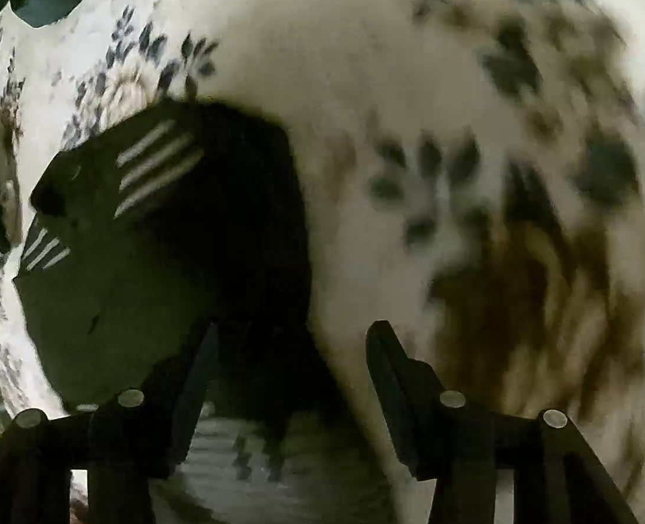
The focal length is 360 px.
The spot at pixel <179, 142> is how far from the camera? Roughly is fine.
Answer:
Roughly 25 cm.
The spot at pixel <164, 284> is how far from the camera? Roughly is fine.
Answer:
27 cm.
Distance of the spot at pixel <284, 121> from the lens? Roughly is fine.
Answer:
About 23 cm from the camera.
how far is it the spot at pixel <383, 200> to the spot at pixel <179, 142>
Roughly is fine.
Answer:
It's about 16 cm.
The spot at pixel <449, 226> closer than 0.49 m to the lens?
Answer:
yes
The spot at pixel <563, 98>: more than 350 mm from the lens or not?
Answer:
no
